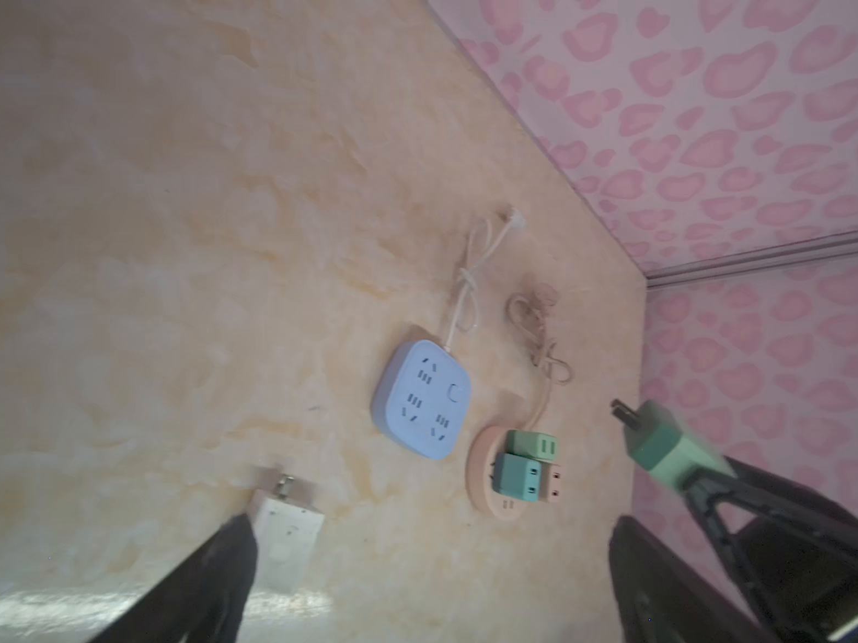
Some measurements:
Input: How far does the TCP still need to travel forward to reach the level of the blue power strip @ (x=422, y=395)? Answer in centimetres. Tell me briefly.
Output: I'd say 24.0 cm.
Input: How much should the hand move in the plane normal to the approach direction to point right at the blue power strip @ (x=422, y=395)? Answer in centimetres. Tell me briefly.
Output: Move the gripper 0.2 cm left and 13.3 cm down.
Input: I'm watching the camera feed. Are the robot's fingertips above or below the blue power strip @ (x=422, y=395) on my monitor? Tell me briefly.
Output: The robot's fingertips appear below the blue power strip @ (x=422, y=395) in the 2D image.
